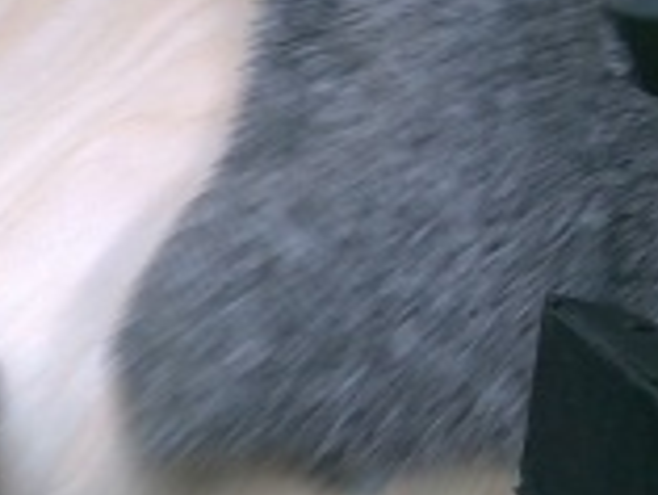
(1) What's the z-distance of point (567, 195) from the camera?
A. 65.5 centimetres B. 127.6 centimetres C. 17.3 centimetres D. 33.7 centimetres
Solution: C.
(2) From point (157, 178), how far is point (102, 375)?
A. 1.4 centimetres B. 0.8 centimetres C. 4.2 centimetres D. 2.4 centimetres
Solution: C.
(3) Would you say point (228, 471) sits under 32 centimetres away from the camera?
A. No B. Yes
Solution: B.
